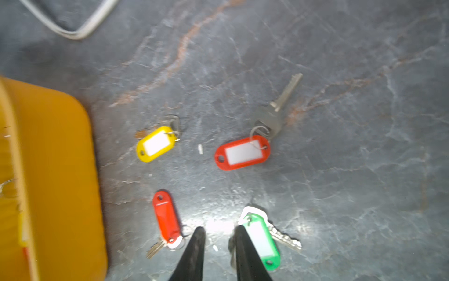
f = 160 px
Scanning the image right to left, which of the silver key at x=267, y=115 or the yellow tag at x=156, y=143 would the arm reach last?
The yellow tag.
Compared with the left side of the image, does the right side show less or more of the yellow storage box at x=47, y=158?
Less.
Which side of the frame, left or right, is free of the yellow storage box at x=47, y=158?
Right.
